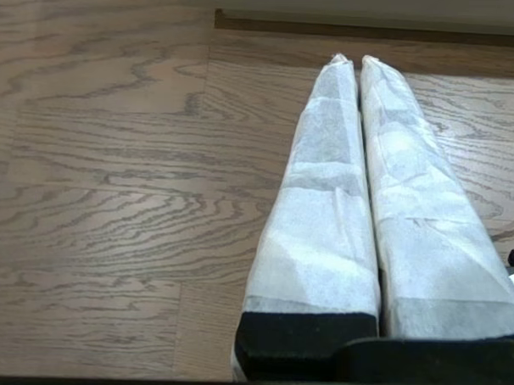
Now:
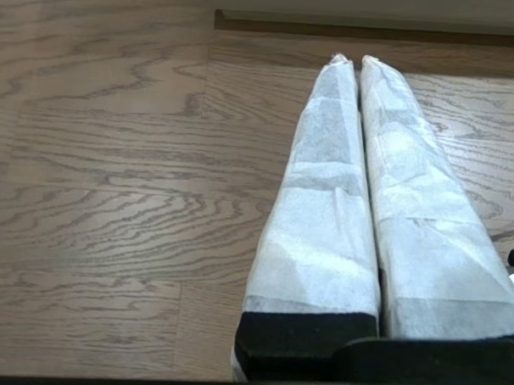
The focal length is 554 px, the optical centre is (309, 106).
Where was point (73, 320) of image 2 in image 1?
[73, 320]
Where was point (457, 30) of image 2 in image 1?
[458, 29]
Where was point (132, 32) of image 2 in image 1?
[132, 31]
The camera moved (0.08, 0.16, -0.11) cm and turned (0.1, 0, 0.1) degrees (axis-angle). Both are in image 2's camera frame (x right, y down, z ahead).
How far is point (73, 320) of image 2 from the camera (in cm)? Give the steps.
In image 1: (73, 320)
Lens distortion: small
Corrected for the turn = (73, 320) rotated by (-0.1, 0, -0.1) degrees = (73, 322)
Parallax in y = 322 - 320 = 2 px, too small to triangulate
Depth by eye ~ 83.1 cm
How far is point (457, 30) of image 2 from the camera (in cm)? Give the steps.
In image 1: (458, 29)
Lens distortion: small
Corrected for the turn = (458, 29) rotated by (-0.1, 0, -0.1) degrees = (458, 30)
Parallax in x = 458 - 457 = 1 px, too small to triangulate
Depth by eye ~ 91.0 cm
